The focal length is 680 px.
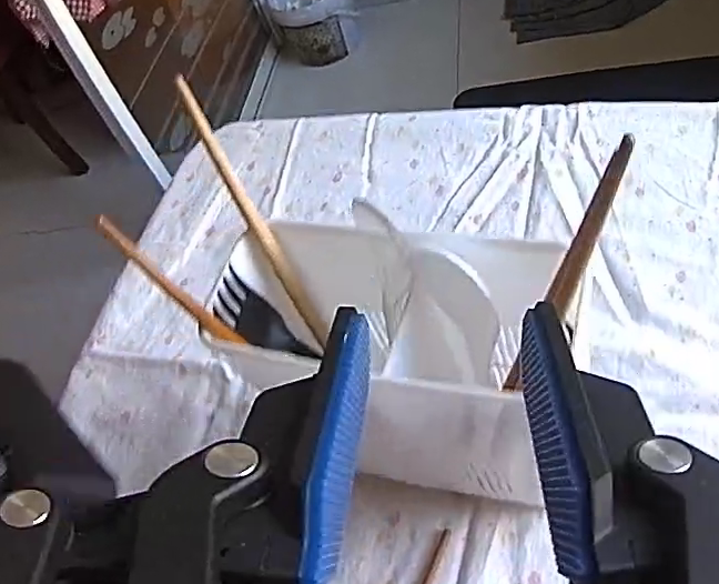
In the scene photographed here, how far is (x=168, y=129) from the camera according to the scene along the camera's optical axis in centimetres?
142.9

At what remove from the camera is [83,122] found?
83.06 inches

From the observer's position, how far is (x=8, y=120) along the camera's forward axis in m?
2.326

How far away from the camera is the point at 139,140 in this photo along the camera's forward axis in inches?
50.88

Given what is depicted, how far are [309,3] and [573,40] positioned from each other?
73.7 centimetres

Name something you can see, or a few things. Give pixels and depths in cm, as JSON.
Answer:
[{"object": "white utensil caddy", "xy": [432, 422], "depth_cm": 25.6}, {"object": "black fork", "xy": [249, 316], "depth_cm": 28.8}]

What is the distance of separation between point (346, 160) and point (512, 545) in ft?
1.067

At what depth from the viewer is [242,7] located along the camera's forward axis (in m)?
1.794

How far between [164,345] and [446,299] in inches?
11.17

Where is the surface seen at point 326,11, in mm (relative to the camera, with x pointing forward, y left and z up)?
(1745, 99, 752)

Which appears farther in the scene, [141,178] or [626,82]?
[141,178]

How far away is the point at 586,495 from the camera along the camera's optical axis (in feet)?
0.261

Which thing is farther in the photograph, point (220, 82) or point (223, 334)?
point (220, 82)

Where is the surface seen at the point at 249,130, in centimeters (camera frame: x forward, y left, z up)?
(60.2, 10.1, 14.3)

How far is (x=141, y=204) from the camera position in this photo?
1.760 metres

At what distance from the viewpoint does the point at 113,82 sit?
4.065 ft

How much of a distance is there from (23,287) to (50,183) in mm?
404

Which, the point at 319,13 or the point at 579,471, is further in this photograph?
the point at 319,13
